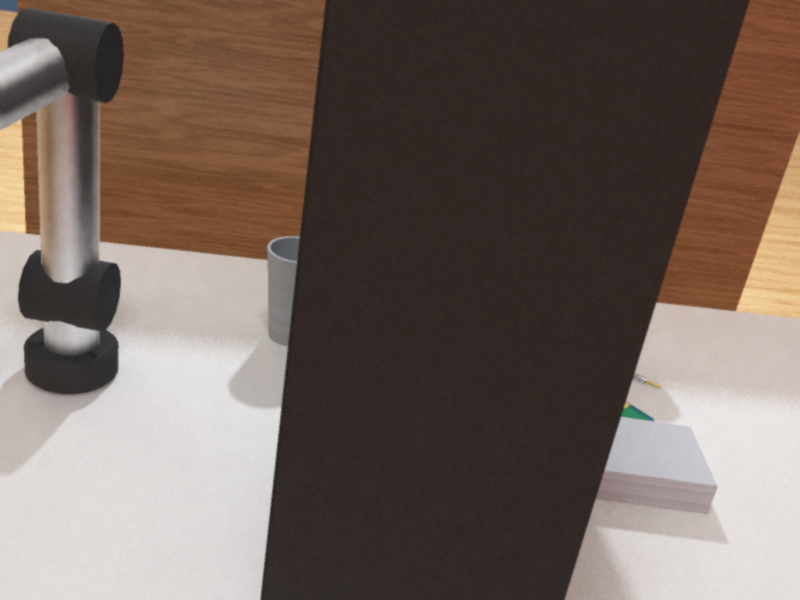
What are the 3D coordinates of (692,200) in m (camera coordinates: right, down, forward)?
(0.472, -0.161, 1.498)

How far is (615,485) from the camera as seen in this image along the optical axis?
861 mm

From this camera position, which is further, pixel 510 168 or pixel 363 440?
pixel 363 440

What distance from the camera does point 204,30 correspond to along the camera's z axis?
1.33m

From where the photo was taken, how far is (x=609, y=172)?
1.549 feet

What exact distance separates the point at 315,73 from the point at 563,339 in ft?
3.11

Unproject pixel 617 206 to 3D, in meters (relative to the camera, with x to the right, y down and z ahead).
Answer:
(0.112, -0.048, 0.480)

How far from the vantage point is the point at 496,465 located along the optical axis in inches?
21.97

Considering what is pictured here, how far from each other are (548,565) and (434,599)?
80 mm

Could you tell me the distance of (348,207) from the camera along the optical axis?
494 mm

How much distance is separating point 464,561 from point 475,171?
260mm

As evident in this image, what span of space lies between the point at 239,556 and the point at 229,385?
9.68 inches

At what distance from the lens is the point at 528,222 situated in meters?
0.49

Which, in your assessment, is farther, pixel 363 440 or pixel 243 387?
pixel 243 387

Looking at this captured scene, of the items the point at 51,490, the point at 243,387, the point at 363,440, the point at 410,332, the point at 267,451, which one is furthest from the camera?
the point at 243,387

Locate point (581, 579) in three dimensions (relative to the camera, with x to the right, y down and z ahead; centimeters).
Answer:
(15.0, 23.2, 76.9)

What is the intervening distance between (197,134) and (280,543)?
92.6 cm

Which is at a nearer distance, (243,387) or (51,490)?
(51,490)

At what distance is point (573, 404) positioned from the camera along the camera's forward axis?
534mm

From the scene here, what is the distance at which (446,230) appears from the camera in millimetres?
494

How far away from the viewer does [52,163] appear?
2.625ft

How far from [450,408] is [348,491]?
8.9 centimetres

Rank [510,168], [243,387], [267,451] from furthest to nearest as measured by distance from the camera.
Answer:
[243,387]
[267,451]
[510,168]
